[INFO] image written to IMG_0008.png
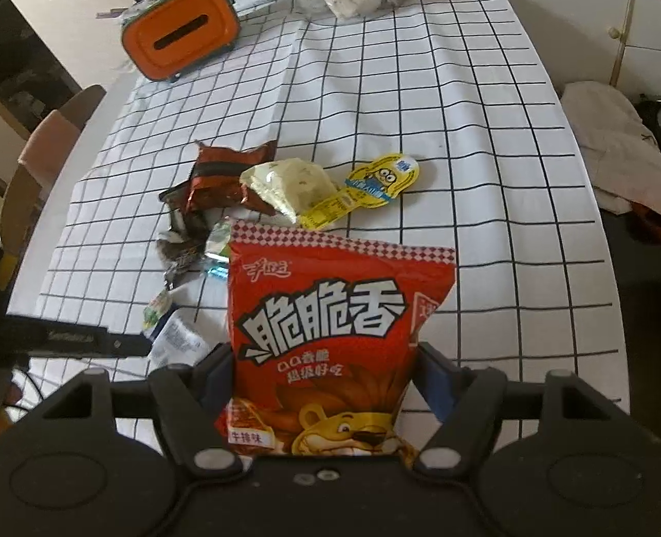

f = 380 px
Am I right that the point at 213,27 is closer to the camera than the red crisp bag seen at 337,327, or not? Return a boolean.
false
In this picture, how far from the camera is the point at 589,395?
6.9 centimetres
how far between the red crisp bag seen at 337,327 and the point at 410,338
2.4 centimetres
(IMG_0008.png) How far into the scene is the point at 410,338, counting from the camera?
12.1 centimetres
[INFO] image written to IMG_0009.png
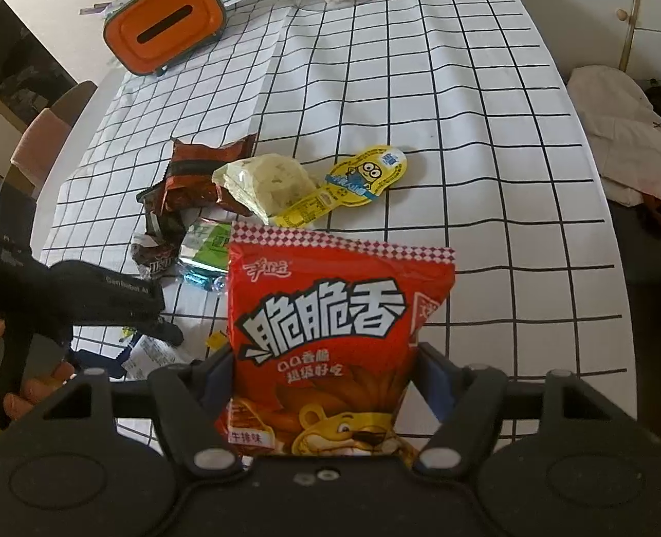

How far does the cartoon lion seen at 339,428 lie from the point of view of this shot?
11.9 centimetres
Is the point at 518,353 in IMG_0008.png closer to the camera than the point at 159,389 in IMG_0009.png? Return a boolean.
false
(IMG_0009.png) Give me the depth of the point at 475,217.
27.4 centimetres
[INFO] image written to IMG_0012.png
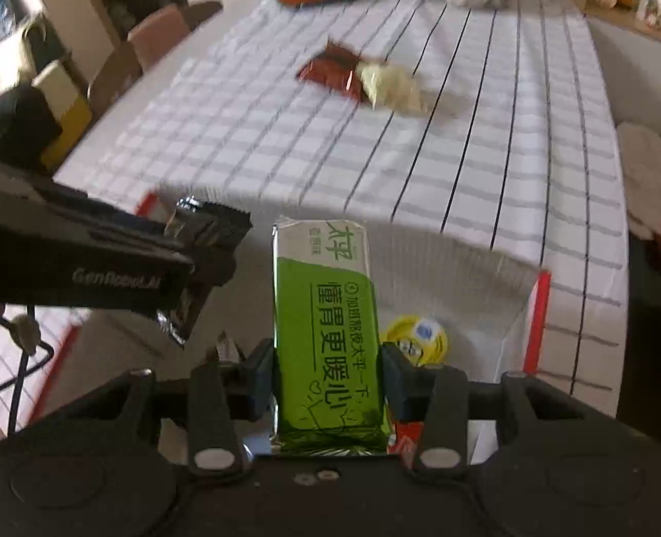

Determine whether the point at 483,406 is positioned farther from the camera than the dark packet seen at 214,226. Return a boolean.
false
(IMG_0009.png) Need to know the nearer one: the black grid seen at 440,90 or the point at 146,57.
the black grid seen at 440,90
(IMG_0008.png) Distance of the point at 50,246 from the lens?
47.9 centimetres
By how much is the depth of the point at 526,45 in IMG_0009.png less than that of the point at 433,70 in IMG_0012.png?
12.3 centimetres
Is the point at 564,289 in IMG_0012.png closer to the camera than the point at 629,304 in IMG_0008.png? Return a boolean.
true
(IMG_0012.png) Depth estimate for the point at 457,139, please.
38.4 centimetres
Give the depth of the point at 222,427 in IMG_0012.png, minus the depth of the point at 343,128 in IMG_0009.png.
-28.1 centimetres
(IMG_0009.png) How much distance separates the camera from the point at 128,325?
24.3 centimetres
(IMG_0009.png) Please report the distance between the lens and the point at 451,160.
30.2 centimetres
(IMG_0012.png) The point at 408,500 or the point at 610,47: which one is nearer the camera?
the point at 408,500
